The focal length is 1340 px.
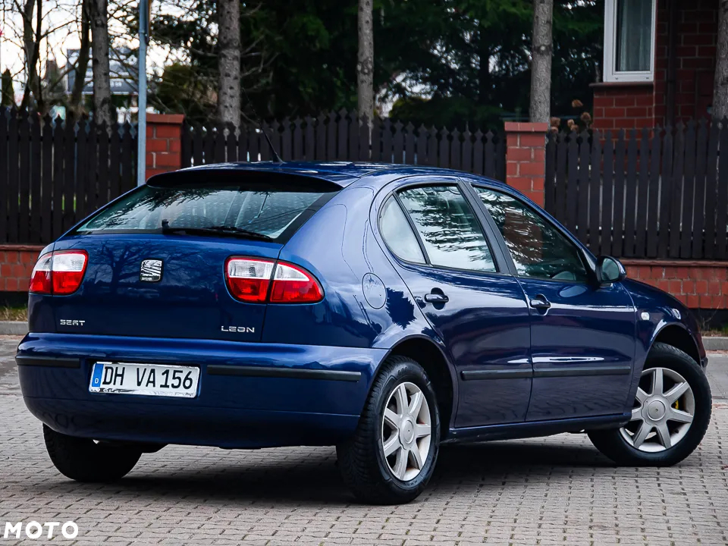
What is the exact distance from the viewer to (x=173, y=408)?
5746mm

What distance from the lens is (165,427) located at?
584 cm

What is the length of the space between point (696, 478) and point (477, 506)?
163cm

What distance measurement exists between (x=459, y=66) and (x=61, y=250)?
118 feet

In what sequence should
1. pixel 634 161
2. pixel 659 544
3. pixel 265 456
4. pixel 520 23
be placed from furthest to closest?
pixel 520 23
pixel 634 161
pixel 265 456
pixel 659 544

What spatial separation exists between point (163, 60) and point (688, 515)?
28.2 m

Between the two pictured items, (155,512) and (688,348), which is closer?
(155,512)

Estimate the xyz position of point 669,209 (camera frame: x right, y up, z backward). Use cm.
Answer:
(374, 77, -1643)

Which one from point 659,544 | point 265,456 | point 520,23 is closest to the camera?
point 659,544

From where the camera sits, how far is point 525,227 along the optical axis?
7.18m

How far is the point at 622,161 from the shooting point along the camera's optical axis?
1638 cm

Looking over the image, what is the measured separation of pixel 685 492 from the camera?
22.3 feet

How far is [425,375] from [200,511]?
1189 millimetres

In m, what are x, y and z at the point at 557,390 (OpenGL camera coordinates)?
(1.01, -0.61, -7.00)

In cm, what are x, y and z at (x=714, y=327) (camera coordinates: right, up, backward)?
(417, -65, -1600)

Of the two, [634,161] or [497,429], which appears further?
[634,161]

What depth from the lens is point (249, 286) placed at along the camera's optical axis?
18.8 feet

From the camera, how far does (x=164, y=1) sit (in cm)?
2824

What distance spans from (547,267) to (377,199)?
1.34 m

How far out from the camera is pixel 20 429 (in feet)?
28.4

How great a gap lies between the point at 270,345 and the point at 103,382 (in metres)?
0.79

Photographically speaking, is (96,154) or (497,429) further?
(96,154)

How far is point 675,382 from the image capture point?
7.82 metres
